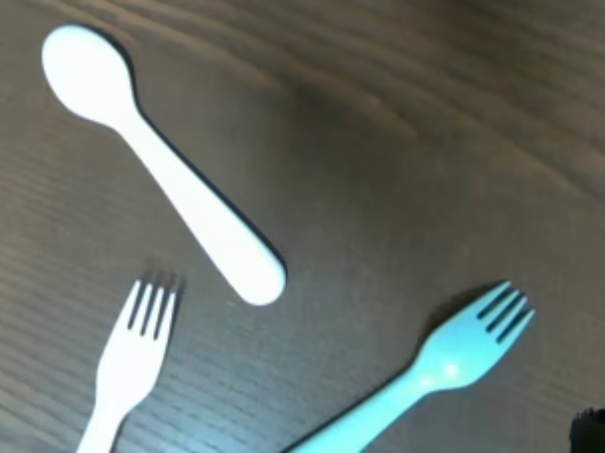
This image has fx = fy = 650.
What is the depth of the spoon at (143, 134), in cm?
29.9
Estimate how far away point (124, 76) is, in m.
0.295
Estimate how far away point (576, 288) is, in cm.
27.5
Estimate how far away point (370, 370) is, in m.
0.276
